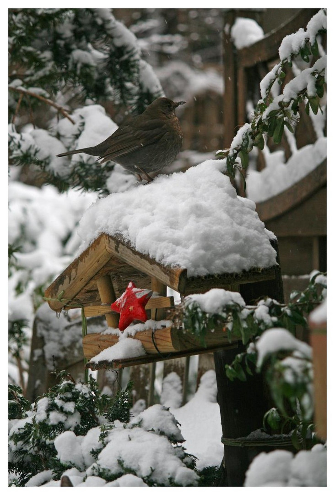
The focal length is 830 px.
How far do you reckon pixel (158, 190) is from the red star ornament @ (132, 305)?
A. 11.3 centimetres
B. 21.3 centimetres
B. 21.3 centimetres
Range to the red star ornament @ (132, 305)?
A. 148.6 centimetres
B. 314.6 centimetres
A. 148.6 centimetres
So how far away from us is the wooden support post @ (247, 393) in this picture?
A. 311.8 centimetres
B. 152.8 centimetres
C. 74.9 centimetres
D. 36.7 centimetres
B. 152.8 centimetres
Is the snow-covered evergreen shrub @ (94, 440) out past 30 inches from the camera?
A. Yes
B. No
A. Yes
